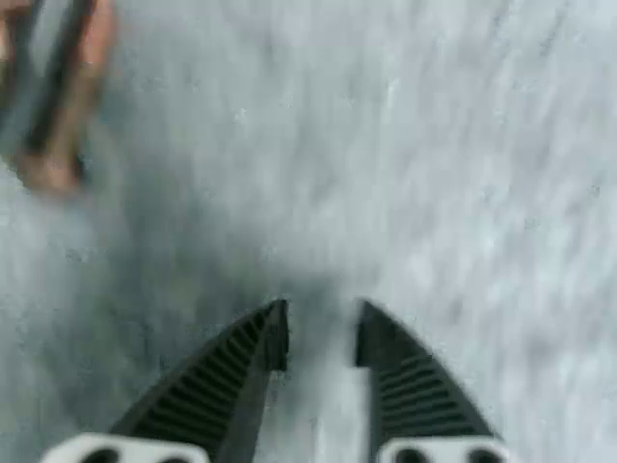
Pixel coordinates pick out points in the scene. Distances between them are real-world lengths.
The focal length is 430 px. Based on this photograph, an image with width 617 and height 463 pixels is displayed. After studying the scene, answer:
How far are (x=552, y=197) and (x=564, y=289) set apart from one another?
0.110 ft

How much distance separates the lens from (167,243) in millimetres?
160

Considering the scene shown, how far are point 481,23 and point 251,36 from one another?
0.317ft

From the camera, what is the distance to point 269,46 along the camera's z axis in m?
0.183

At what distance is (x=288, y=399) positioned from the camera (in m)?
0.142

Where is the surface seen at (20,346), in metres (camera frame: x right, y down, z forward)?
(-0.104, 0.040, 0.151)

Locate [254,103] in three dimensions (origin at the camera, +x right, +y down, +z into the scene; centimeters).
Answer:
(-2.6, -5.2, 17.6)

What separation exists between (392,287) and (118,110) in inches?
5.14

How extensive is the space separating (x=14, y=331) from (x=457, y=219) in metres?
0.162

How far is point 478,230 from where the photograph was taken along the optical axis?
0.510 feet

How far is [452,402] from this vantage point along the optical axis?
0.283 ft

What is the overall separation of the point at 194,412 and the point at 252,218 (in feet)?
0.282

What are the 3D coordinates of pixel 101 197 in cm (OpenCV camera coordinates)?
(-8.3, -1.3, 16.7)

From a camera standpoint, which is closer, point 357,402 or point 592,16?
point 357,402

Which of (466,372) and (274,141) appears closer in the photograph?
(466,372)

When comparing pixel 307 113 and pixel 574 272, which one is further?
pixel 307 113

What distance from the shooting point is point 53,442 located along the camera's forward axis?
14.1cm

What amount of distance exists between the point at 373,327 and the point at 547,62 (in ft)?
0.447

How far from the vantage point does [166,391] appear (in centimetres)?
8.7

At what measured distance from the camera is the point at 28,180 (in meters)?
0.164

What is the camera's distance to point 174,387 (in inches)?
3.50
